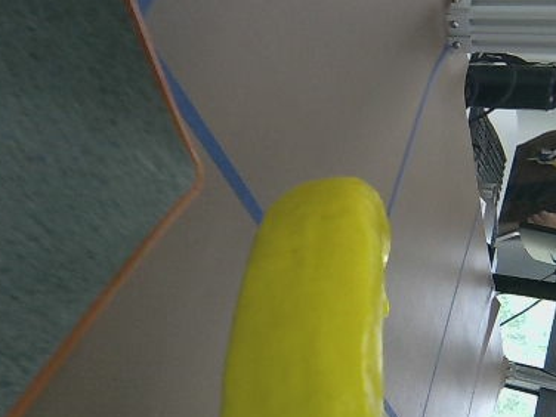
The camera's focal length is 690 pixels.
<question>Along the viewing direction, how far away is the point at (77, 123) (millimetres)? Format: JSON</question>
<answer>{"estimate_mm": 209}</answer>
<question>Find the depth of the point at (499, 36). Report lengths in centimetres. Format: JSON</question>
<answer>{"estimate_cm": 74.7}</answer>
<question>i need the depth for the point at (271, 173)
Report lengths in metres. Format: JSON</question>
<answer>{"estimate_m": 0.441}</answer>
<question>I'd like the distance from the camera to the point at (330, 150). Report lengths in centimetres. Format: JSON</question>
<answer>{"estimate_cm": 52.3}</answer>
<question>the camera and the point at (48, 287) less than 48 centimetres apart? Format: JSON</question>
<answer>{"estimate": true}</answer>
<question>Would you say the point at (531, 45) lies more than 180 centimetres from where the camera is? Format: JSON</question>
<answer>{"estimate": false}</answer>
